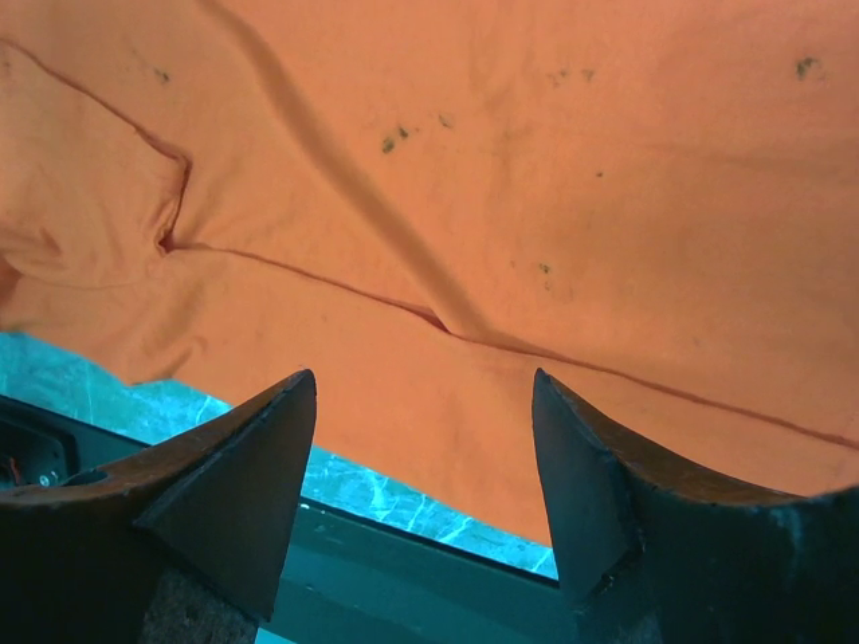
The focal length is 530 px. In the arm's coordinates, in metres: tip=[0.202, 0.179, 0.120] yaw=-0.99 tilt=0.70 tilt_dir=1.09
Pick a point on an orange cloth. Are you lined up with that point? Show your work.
Orange cloth: at (422, 201)
Going straight down, the gripper lands at: (520, 298)
Offset right in the image ≈ -0.049 m
Offset up in the image ≈ 0.044 m
Image right, in the arm's axes = (cos(yaw), sin(yaw)) = (cos(-0.99), sin(-0.99)) = (0.549, -0.836)
Image up, in the arm's axes = (-sin(yaw), cos(yaw)) = (0.836, 0.549)
Move = offset right × image right + offset up × image up = -0.049 × (0.549, -0.836) + 0.044 × (0.836, 0.549) = (0.010, 0.065) m
New position = tip + move = (0.202, 0.179) + (0.010, 0.065) = (0.212, 0.244) m
Length of the move = √(0.010² + 0.065²) = 0.066 m
Lined up (within 0.02 m)? 0.066 ≥ 0.02, so no
